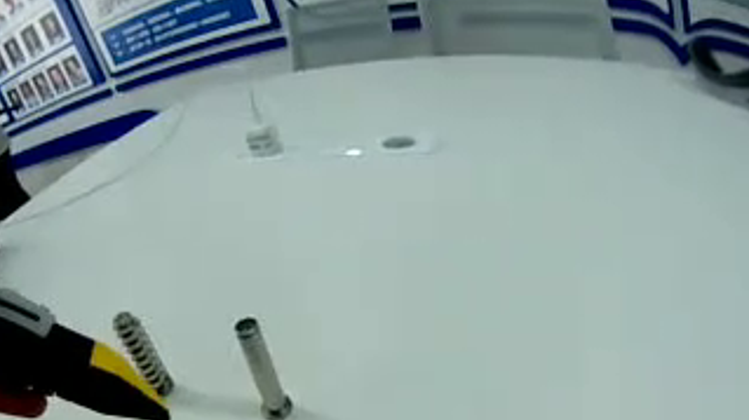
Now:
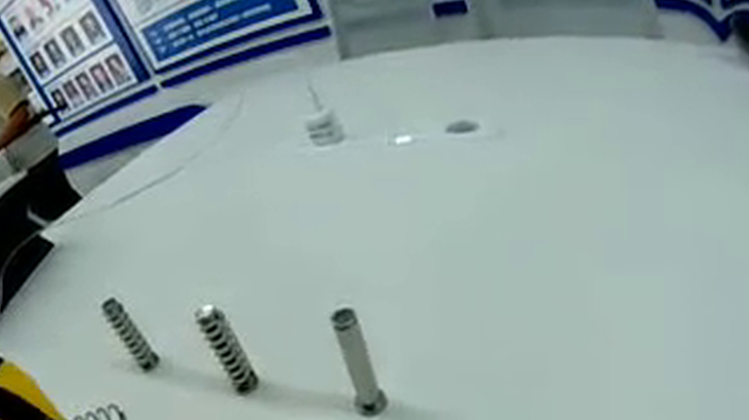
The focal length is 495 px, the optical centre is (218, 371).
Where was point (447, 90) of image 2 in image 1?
[389, 105]
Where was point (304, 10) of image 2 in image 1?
[263, 19]
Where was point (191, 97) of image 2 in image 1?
[144, 102]
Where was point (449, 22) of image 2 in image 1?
[405, 37]
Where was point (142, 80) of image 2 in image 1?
[97, 83]
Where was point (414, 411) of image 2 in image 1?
[326, 419]
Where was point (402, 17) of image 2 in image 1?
[360, 30]
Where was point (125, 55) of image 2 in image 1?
[83, 57]
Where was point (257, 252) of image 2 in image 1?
[184, 260]
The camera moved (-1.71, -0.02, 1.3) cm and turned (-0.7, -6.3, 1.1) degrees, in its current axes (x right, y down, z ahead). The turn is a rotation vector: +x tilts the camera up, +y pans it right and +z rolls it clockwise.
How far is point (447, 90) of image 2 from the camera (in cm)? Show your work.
Match in image 1: (389, 105)
Lens distortion: too large to triangulate
Depth: about 55.6 cm
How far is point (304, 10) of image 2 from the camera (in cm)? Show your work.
Match in image 1: (263, 19)
Lens distortion: too large to triangulate
Depth: about 185.1 cm
